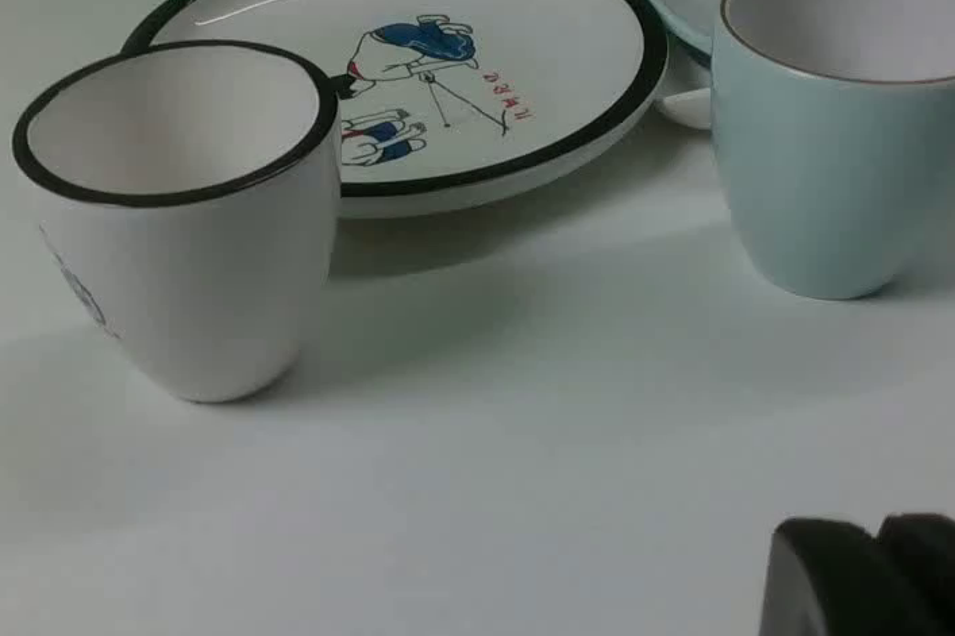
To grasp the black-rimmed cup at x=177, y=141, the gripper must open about 7 cm.
